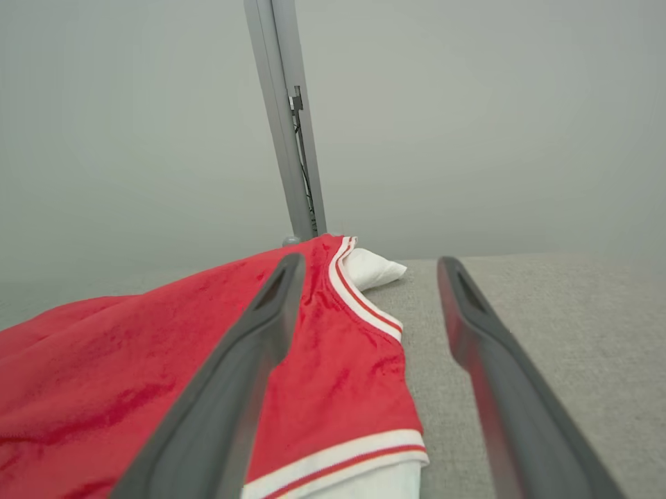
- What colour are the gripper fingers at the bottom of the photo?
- Dark grey
- 1000 millimetres: is the point at x=397, y=197 farther than that from the camera?
- no
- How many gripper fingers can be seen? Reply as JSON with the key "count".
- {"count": 2}
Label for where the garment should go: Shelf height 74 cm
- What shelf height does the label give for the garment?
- The label gives a shelf height of 74 cm.
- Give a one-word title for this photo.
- Laundry
- Is it the shirt @ x=105, y=375 or the point at x=489, y=236 that's closer to the camera?
- the shirt @ x=105, y=375
